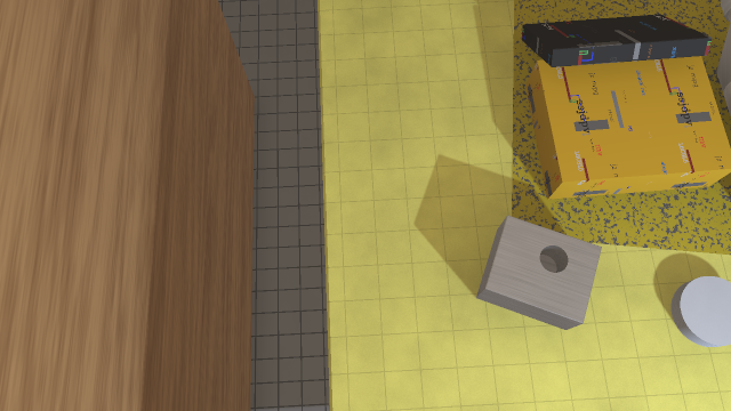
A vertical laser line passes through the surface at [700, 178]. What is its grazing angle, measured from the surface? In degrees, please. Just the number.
0
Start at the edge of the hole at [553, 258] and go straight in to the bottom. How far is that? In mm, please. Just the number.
25
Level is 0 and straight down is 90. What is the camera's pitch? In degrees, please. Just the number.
71
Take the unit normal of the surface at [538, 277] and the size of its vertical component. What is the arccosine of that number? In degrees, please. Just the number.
0
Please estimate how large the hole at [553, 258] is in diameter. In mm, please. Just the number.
18
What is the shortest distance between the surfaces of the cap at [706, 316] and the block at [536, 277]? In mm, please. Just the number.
64
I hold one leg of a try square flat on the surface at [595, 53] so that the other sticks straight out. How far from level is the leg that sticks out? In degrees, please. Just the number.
41
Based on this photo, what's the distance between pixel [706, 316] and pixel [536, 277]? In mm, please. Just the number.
121
